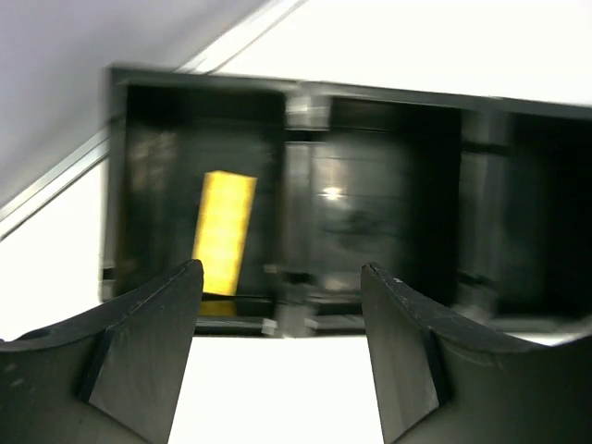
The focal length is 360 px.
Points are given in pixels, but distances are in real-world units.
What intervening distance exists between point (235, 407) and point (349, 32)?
0.330m

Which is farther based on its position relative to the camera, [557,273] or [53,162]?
[557,273]

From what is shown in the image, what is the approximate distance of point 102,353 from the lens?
72mm

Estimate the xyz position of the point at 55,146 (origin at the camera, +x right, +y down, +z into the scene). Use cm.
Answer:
(-18.0, -6.1, 27.1)

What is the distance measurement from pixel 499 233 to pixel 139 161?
24.5 cm

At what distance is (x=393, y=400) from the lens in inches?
3.92

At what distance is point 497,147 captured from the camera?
0.234m

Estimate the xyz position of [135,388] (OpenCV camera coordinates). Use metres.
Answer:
(-0.038, 0.039, 0.087)

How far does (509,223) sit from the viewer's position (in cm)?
32.0

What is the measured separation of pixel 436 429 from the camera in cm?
7.4

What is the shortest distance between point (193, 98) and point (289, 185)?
0.086m

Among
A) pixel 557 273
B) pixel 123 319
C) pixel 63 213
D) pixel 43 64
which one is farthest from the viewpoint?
pixel 557 273

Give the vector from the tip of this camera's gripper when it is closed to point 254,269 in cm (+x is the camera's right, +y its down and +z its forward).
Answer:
(-2.5, 1.7, 14.6)

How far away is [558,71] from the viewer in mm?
326

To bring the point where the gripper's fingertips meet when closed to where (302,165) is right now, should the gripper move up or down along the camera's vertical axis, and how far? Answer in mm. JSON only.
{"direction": "up", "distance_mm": 55}

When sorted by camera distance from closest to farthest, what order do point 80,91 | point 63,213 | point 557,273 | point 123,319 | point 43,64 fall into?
point 123,319
point 43,64
point 80,91
point 63,213
point 557,273

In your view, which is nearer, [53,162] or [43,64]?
[43,64]

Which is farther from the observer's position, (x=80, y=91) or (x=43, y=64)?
(x=80, y=91)

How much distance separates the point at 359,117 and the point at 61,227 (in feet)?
0.803

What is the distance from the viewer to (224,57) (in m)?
0.295

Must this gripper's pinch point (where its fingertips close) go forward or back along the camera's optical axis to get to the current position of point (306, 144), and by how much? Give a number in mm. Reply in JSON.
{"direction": "forward", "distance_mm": 71}

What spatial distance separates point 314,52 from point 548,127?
0.189 m

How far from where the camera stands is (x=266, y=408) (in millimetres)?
303

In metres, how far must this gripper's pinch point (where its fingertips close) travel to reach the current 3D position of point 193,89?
0.131

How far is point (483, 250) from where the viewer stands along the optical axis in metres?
0.235

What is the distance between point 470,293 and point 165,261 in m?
0.225

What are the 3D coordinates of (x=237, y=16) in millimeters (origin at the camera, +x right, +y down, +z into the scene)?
(-45, -172, 292)
